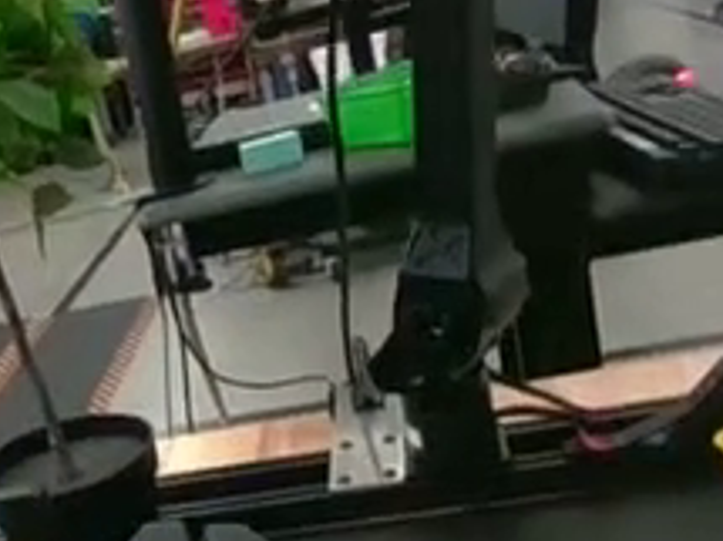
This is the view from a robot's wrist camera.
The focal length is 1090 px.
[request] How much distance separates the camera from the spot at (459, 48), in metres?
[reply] roughly 0.629 m
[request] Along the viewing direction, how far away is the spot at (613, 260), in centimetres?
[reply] roughly 114.8 cm
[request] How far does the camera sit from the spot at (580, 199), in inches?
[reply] roughly 42.3 in
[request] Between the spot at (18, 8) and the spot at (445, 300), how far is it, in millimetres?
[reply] roughly 296 mm
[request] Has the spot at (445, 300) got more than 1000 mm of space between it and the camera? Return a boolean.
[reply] false
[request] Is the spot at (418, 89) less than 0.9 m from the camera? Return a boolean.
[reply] true
